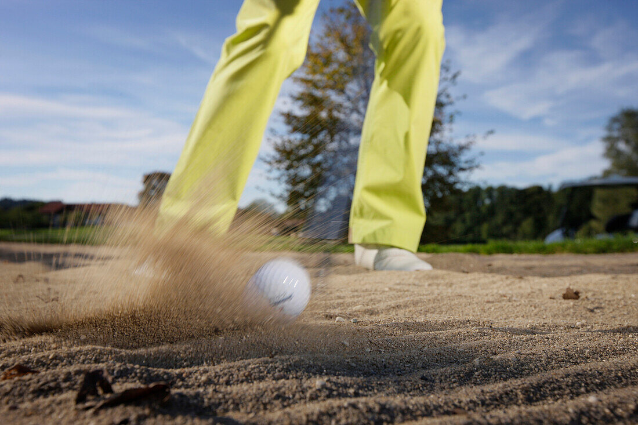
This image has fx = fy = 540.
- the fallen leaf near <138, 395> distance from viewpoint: 26.5 cm.
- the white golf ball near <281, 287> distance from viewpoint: 38.2 cm.
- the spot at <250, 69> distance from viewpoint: 54.4 cm.
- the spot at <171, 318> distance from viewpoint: 35.4 cm.
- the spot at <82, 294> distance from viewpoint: 36.6 cm.
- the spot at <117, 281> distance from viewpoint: 36.5 cm.
